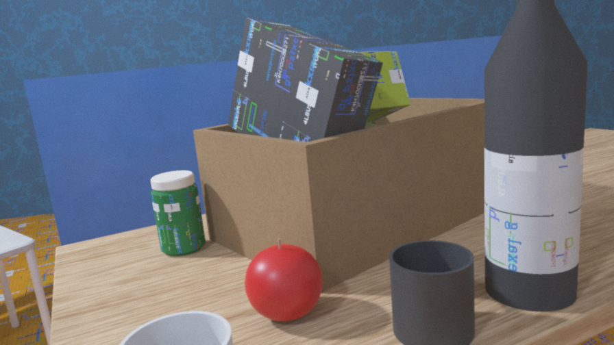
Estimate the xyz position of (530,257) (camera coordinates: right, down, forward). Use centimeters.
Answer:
(21.2, 8.0, 45.8)

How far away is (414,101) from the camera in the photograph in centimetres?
83.9

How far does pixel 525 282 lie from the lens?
46.7 cm

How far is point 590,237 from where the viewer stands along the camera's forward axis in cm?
62.3

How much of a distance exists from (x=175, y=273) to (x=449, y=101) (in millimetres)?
497

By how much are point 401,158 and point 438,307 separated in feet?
0.775

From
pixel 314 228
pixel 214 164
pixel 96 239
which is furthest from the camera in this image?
pixel 96 239

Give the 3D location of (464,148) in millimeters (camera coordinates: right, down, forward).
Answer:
(225, -35, 690)

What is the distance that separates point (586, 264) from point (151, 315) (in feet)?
1.620

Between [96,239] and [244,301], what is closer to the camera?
[244,301]

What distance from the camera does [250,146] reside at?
1.935 feet

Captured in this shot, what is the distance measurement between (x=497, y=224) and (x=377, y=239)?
0.527ft

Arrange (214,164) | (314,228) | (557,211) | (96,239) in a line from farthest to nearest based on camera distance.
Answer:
1. (96,239)
2. (214,164)
3. (314,228)
4. (557,211)

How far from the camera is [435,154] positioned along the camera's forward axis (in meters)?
0.648

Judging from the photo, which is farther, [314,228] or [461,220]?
[461,220]

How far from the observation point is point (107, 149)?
1.033 meters

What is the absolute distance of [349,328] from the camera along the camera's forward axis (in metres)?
0.470

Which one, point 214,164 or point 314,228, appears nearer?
point 314,228

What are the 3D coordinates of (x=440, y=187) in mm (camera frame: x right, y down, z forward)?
(184, 21, 666)

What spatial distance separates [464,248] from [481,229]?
0.256 m

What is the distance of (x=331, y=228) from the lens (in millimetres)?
544

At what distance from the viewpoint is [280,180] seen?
55.5cm

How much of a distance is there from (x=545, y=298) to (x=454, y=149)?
0.261m
